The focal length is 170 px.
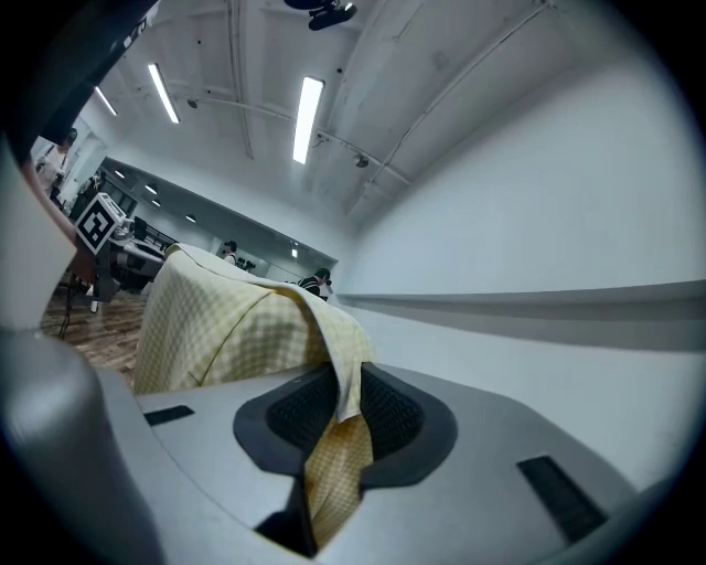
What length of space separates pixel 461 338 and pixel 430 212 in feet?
3.527

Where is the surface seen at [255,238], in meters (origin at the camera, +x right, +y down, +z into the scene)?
(-2.664, -1.174, 4.169)

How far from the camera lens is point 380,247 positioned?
7.006 ft

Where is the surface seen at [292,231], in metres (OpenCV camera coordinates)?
(-1.164, -0.990, 3.116)

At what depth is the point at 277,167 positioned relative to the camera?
9.790ft

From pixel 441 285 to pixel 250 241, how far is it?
15.545ft

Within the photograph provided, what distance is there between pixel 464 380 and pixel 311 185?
12.203ft

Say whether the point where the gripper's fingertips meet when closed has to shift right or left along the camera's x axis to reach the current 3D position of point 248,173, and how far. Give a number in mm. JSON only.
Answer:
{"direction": "left", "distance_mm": 2149}

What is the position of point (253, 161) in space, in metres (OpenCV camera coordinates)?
(-2.126, -2.579, 2.834)

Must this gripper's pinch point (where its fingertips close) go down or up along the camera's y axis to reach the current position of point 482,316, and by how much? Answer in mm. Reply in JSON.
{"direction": "down", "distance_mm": 127}

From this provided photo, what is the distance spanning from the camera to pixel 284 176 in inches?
120.84

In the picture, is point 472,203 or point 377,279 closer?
point 472,203

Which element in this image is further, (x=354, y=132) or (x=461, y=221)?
(x=354, y=132)

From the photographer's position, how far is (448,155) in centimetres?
133.9

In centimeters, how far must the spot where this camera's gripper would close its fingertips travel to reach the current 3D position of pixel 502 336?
86.7

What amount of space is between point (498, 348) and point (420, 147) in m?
1.998

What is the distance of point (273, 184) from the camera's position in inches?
117.81

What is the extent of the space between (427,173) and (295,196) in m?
2.598

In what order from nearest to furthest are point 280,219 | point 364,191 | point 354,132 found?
point 354,132 → point 364,191 → point 280,219

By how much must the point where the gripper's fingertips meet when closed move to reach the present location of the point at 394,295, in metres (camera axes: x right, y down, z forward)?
(0.374, 0.066, 1.318)

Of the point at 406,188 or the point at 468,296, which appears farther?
the point at 406,188

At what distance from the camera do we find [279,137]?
7.249 ft

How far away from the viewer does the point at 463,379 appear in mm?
680

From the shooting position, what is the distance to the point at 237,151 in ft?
8.840

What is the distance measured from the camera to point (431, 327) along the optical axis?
1.035 metres

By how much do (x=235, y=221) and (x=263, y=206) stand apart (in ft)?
6.012

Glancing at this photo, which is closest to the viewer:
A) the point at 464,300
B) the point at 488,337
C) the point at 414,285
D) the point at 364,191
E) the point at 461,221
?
the point at 488,337
